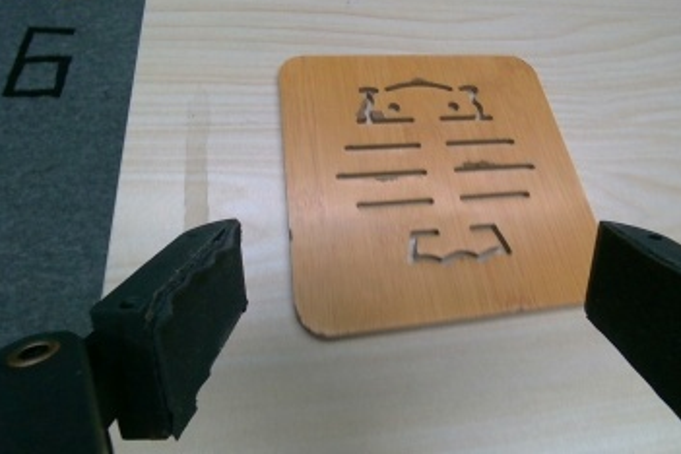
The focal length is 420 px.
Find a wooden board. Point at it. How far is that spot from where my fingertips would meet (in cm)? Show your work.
Where the fingertips would meet: at (414, 249), depth: about 11.4 cm
Wooden board: at (443, 224), depth: about 18.8 cm
Ahead = object depth - fingertip depth = 18.8 - 11.4 = 7.4 cm
Right of the fingertips: about 1.9 cm
Down from the fingertips: about -0.6 cm
Total distance = sqrt(ahead^2 + right^2 + down^2) = sqrt(7.4^2 + 1.9^2 + (-0.6)^2) = 7.7 cm
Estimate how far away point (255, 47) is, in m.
0.217
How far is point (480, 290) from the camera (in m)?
0.176
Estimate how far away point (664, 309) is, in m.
0.076
